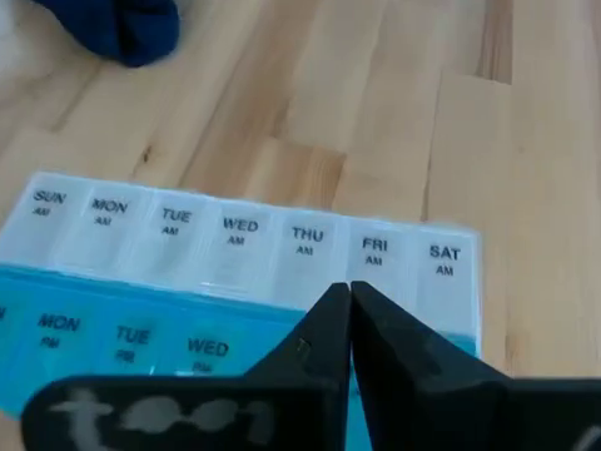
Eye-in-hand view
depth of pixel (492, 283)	18.4 centimetres
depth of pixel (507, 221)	20.0 centimetres
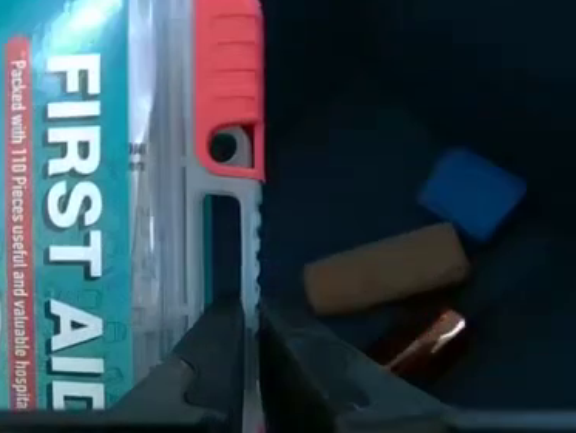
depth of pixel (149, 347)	9.5 centimetres
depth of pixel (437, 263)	34.1 centimetres
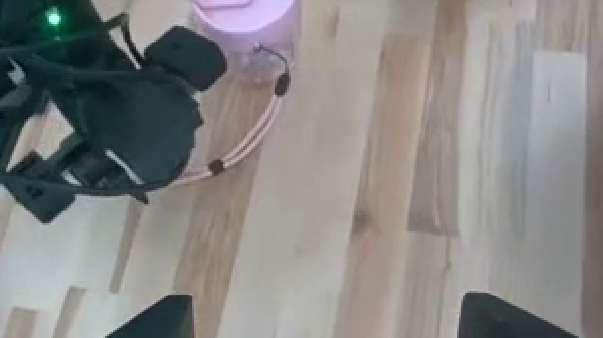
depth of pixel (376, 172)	54.7 centimetres
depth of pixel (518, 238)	51.1 centimetres
